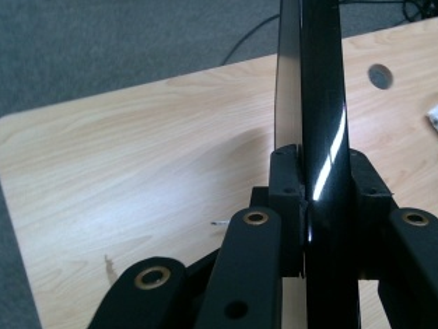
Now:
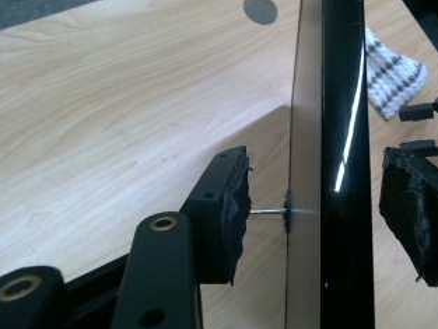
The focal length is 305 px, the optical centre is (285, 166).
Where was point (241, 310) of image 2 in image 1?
hidden
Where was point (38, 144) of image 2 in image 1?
[216, 156]
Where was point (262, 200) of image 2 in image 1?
hidden
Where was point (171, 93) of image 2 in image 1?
hidden
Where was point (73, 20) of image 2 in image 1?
[250, 68]
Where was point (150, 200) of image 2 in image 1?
hidden
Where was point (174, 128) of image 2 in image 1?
hidden
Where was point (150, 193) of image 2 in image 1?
hidden
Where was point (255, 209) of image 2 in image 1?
hidden
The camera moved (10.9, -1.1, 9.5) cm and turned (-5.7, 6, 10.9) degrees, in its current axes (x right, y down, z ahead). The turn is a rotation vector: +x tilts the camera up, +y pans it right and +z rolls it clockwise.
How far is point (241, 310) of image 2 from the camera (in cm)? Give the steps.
In image 1: hidden, so can't triangulate
Estimated depth: about 33.0 cm
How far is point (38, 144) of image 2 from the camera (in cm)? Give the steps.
In image 1: (216, 156)
Lens distortion: small
Without the rotation = (216, 156) rotated by (5.7, -6, -10.9) degrees = (177, 142)
Shift in x = 177 - 38 = 139 px
Pixels from centre = 177 - 285 = -108 px
Depth = (focal length * move right - pixels from centre * move ahead) / shift = (305 * 10.9 - (-108) * 9.5) / 139 = (3324.5 - (-1026)) / 139 = 4350.5 / 139 = 31.3 cm
